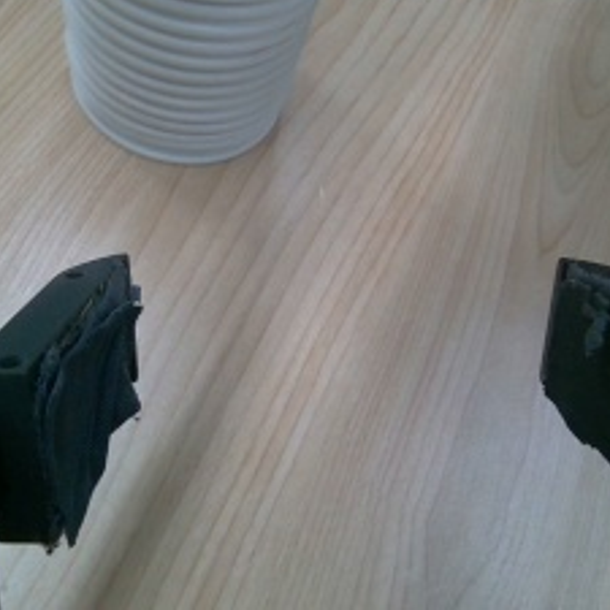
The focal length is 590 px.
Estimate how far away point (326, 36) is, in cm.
23.2
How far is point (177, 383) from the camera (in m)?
0.161
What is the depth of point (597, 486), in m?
0.177
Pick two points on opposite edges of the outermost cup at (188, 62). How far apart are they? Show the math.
Real span: about 6.7 cm
Opposite edges: (71, 62), (296, 62)
Span in the image = 296 - 71 = 225 px
